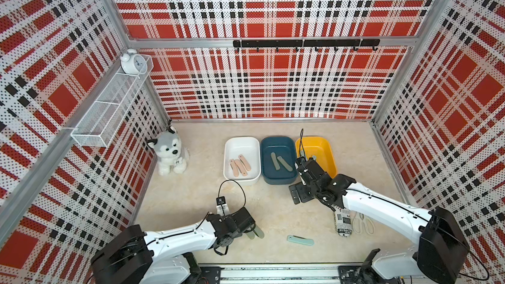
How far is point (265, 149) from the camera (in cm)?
110.6
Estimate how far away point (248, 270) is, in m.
0.775
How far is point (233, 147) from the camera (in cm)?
107.3
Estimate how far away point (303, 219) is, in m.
0.888
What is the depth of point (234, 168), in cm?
102.7
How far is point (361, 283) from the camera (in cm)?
73.4
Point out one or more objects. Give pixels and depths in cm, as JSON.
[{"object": "olive knife", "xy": [289, 168], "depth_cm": 103.2}, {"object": "olive knife", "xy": [273, 155], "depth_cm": 107.6}]
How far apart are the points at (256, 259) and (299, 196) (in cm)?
28.3
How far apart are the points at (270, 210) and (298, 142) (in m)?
0.354
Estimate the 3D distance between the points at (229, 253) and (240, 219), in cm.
23.1
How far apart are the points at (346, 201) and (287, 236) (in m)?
0.375
